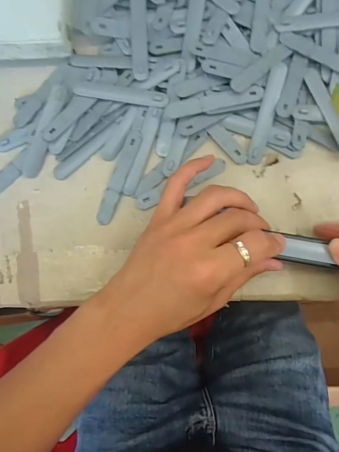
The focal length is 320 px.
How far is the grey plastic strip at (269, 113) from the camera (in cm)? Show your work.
Endpoints: (281, 62), (252, 165)
Physical size ≈ 10.3 cm
Apparent size = √((281 - 252)² + (165 - 62)²) = 107 px
Depth = focal length · physical size / apparent size = 320 · 10.3 / 107 = 30.8 cm
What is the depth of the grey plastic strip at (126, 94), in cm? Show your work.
Endpoints: (73, 86), (168, 101)
Physical size ≈ 9.6 cm
Apparent size = √((168 - 73)² + (101 - 86)²) = 96 px
Depth = focal length · physical size / apparent size = 320 · 9.6 / 96 = 32.0 cm
